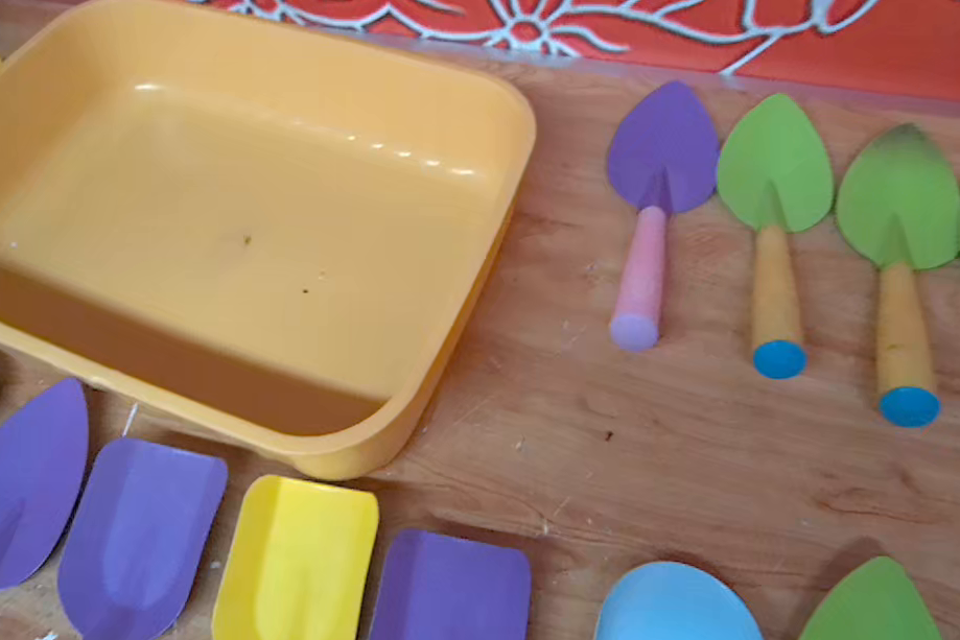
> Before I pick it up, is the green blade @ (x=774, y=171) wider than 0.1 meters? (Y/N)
N
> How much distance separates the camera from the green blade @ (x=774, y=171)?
Approximately 46.3 centimeters
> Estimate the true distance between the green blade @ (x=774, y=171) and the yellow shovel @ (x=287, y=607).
Approximately 38.3 centimeters
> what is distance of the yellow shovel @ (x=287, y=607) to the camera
Approximately 33.0 centimeters
